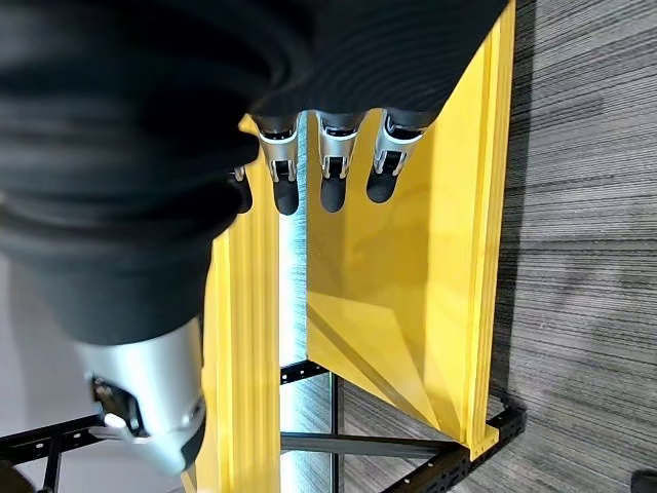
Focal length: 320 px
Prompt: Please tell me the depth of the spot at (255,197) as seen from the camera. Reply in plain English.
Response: That's 9.3 inches.

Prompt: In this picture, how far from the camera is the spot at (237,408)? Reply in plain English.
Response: Close to 9.5 inches.

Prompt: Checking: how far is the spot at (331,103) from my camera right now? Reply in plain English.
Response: Somewhere near 3.1 inches.

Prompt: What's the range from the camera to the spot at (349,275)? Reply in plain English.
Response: 25.5 inches or so.

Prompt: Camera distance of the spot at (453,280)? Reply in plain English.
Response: Close to 18.8 inches.

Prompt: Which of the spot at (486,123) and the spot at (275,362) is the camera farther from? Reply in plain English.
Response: The spot at (486,123) is deeper.

